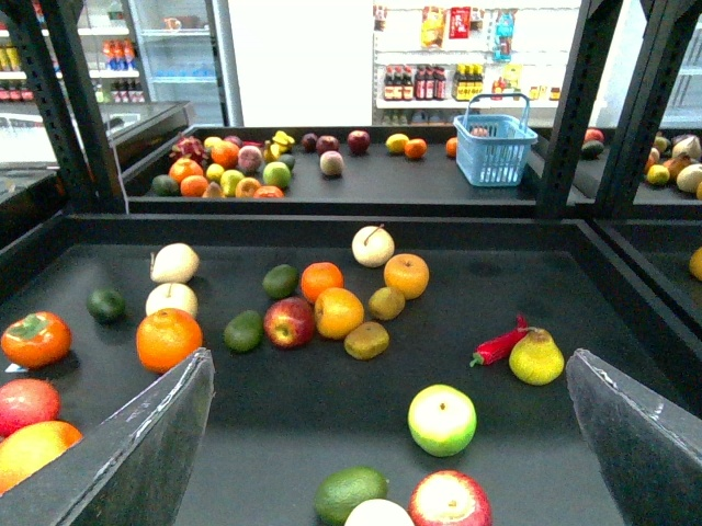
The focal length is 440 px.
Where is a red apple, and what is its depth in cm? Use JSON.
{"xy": [289, 321], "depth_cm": 68.1}
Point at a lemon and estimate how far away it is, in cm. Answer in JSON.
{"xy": [536, 359], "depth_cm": 61.4}
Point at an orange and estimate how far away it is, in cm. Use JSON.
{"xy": [321, 279], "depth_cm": 78.1}
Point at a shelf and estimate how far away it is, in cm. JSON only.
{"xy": [614, 297], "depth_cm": 79.8}
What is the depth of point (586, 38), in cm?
78.9
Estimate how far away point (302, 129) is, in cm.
173.9
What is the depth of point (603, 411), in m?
0.087
